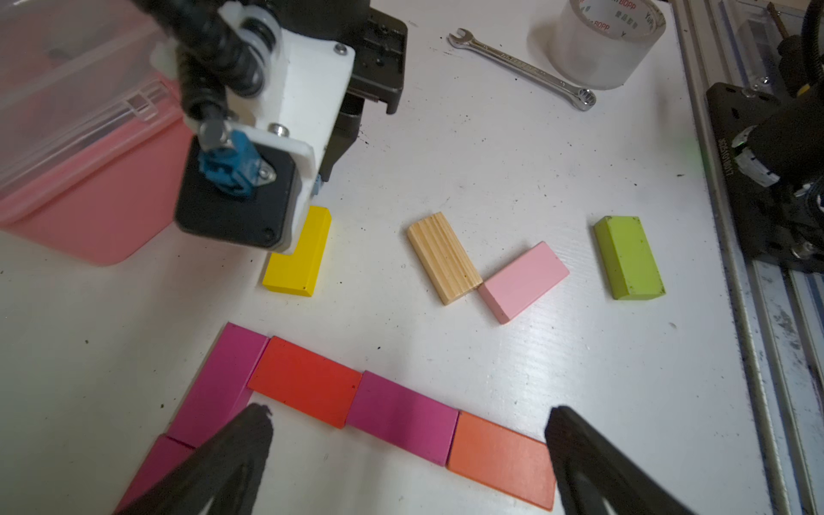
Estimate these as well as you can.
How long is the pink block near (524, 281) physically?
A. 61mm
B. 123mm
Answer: A.
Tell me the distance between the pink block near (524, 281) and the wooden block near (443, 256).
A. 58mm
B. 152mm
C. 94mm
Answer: A.
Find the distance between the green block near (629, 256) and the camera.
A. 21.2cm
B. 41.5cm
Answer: A.
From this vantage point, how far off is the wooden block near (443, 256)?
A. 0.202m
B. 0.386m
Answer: A.
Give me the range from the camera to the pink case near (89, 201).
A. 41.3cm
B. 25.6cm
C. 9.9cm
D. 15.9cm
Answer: D.
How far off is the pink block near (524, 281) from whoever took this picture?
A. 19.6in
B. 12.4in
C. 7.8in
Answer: C.
